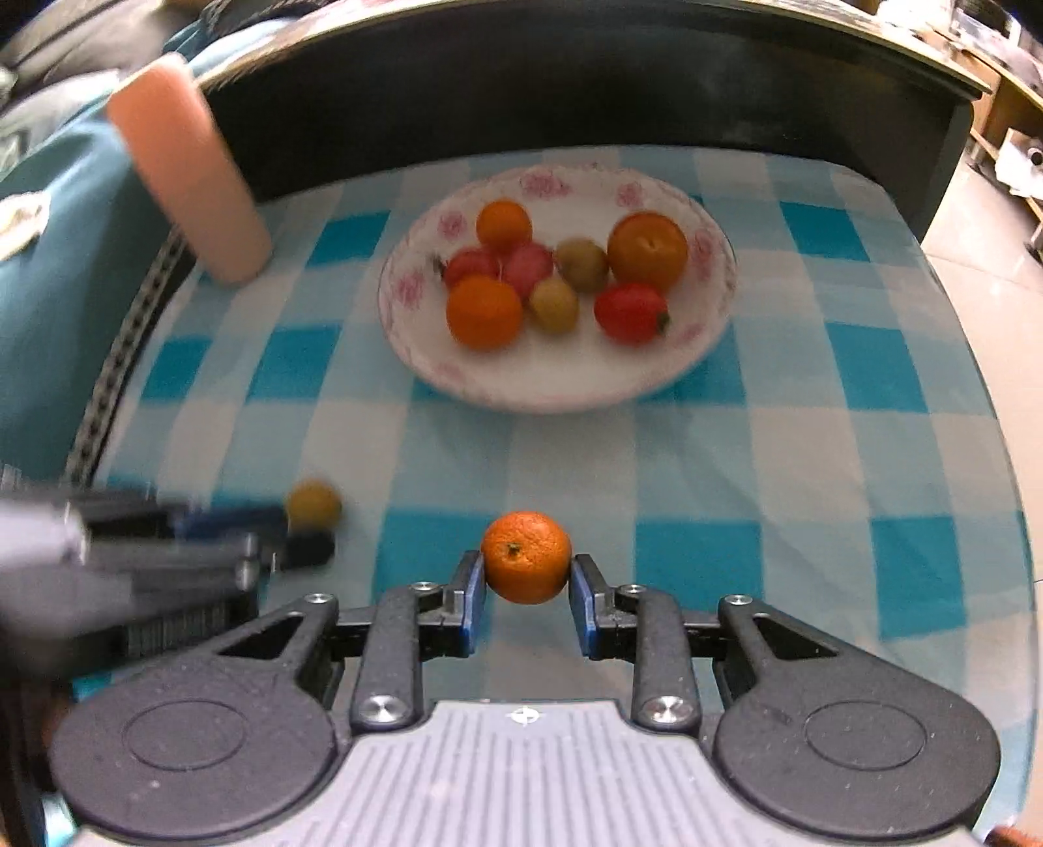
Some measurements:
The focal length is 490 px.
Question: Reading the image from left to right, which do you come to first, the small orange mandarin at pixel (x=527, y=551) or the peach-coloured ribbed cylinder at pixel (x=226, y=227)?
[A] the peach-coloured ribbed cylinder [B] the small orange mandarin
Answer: A

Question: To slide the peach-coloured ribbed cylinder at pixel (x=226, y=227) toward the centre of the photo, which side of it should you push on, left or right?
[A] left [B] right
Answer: A

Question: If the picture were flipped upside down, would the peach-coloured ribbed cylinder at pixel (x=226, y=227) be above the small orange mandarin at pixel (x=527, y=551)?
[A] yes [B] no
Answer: B

